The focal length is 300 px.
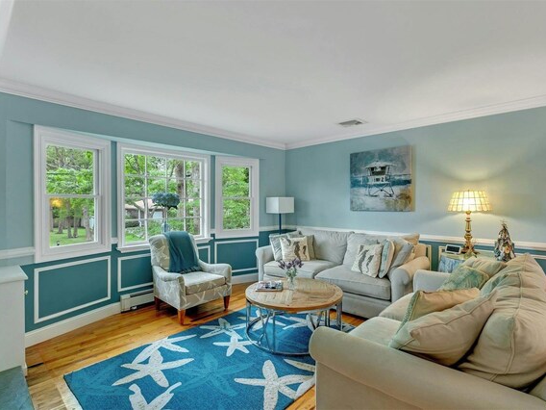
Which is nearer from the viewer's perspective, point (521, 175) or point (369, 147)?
point (521, 175)

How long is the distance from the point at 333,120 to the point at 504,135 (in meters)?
1.98

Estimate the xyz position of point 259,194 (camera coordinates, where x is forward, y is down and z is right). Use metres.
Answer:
(5.33, -0.18, -0.25)

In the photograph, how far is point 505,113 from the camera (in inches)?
135

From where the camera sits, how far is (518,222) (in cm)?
338

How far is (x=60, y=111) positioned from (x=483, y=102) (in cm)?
455

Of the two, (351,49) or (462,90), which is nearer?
(351,49)

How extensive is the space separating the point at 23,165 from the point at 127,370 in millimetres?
2149

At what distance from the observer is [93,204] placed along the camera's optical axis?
357 centimetres

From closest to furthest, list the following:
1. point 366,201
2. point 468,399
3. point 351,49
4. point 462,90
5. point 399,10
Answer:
point 468,399 → point 399,10 → point 351,49 → point 462,90 → point 366,201

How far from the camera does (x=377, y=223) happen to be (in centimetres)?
448

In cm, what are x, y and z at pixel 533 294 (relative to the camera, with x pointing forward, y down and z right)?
(141, 42, 123)

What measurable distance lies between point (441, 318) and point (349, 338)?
43cm

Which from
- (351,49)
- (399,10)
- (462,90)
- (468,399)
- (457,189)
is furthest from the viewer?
(457,189)

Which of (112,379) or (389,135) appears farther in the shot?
(389,135)

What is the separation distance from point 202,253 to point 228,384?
261 centimetres

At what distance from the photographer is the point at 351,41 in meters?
2.05

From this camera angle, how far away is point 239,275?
5076 millimetres

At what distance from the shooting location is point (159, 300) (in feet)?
12.2

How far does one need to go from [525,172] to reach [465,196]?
0.66 meters

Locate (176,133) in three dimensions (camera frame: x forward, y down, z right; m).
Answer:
(4.05, -0.97, -1.31)

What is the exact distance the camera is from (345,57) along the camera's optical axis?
2269 mm

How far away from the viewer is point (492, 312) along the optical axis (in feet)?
4.21
